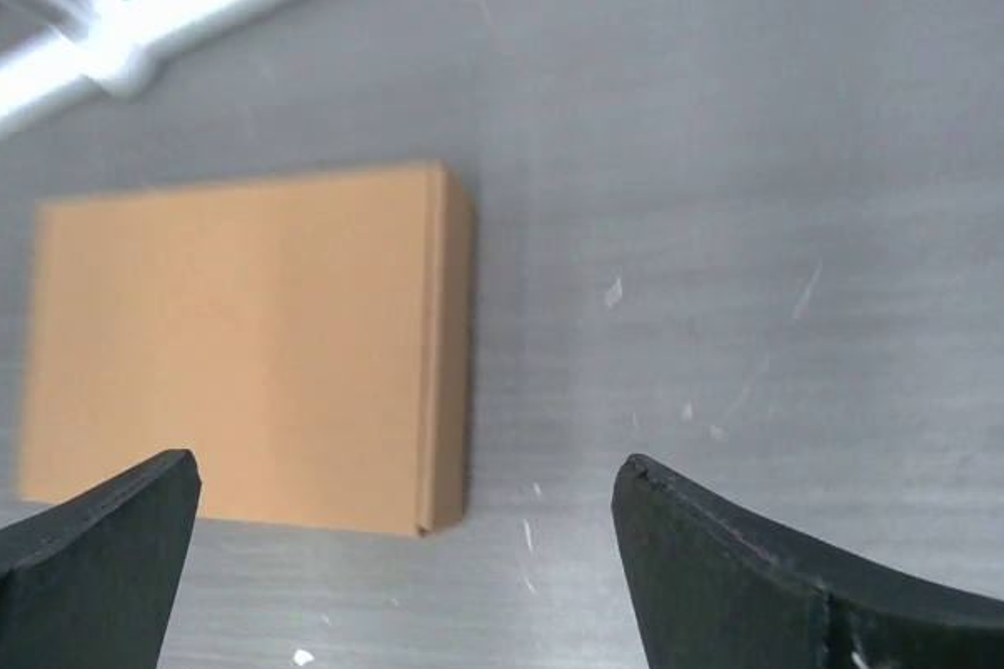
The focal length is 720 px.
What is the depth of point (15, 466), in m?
0.51
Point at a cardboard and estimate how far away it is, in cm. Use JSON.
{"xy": [252, 306], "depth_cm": 38.3}
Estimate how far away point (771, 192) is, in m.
0.36
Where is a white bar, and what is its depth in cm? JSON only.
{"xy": [179, 5], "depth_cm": 45.9}
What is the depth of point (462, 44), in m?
0.43
